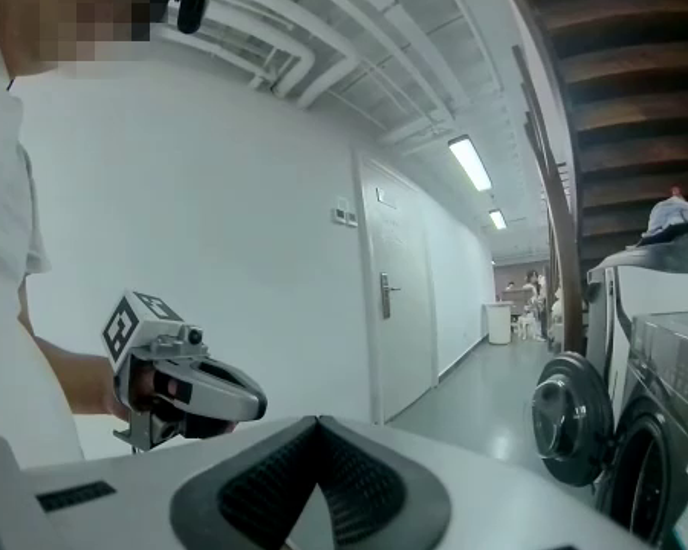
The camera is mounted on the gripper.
Query: Measured from the camera, is the surface at (448, 229) farther than the surface at (253, 135)?
Result: Yes
Query: Guess how far the surface at (349, 304) is from the lens.
Result: 1.43 metres
Query: From the camera, how far is the surface at (523, 344)?
Result: 3.66 metres
Query: How far is the surface at (159, 133) from where the picture was taken?
Result: 0.74 metres
Query: Please tell me the depth of the surface at (317, 307) as seen from the camera.
Result: 1.23 metres
